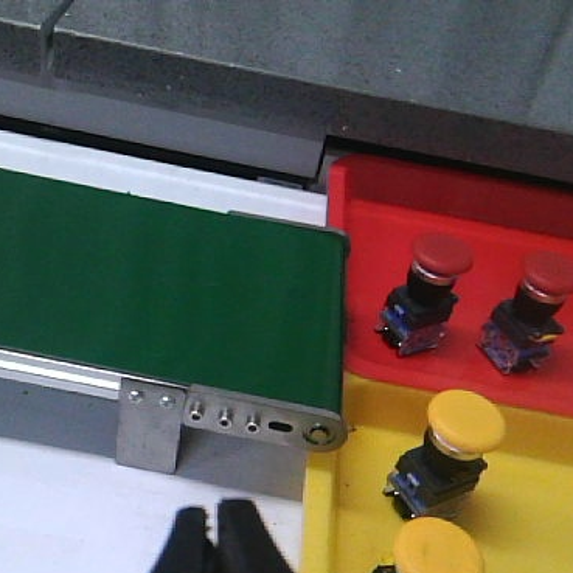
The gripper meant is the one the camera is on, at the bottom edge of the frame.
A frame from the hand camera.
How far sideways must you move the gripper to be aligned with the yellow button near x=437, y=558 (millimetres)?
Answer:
90 right
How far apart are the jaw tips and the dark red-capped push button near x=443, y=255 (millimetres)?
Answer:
383
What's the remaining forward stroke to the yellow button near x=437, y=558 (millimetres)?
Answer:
171
